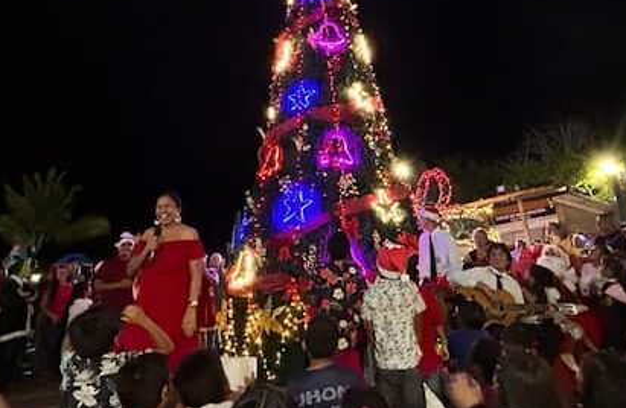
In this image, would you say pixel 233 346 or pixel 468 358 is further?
pixel 233 346

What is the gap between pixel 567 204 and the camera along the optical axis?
26.1 meters

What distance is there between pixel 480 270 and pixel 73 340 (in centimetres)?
504

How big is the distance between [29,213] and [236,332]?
30.9m

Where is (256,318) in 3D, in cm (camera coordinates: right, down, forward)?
(-91, 185, 925)

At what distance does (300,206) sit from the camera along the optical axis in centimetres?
1124

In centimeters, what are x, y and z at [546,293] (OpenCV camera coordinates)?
(285, 108, 696)

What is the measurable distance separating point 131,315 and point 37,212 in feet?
118

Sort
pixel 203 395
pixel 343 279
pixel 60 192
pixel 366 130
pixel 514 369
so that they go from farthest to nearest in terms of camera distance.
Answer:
pixel 60 192, pixel 366 130, pixel 343 279, pixel 203 395, pixel 514 369

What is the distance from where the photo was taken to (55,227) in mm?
36860

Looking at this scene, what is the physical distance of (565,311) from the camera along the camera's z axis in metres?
6.28

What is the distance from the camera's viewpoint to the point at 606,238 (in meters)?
10.7

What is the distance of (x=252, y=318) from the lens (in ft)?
30.8

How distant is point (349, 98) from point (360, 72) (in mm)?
819

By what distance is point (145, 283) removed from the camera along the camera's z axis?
14.1 feet

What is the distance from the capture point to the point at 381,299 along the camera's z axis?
17.3 ft

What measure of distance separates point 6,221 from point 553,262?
112ft

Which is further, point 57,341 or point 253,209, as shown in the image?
point 253,209

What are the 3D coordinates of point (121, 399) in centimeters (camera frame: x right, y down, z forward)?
(-95, 96, 284)

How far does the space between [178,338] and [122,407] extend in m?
1.36

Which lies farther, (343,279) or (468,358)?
(343,279)

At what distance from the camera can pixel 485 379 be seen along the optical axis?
423 cm

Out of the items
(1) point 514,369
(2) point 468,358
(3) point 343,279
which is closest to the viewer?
(1) point 514,369
